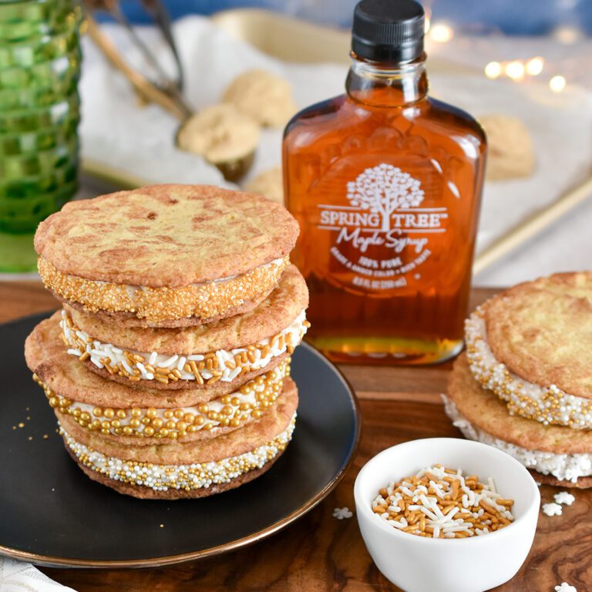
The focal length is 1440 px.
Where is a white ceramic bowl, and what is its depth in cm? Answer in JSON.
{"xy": [448, 553], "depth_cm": 47.6}
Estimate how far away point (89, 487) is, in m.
0.529
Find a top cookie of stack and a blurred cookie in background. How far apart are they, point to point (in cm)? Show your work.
Top cookie of stack: at (166, 254), depth ≈ 49.2 cm
Blurred cookie in background: at (262, 97), depth ≈ 90.6 cm
Offset in the image plane ≈ 11.3 cm
Depth offset = 90.6 - 49.2 = 41.4 cm
Distance = √(offset in the image plane² + depth offset²) = √(11.3² + 41.4²) = 42.9 cm
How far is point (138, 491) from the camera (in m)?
0.522
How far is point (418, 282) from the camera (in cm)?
61.6
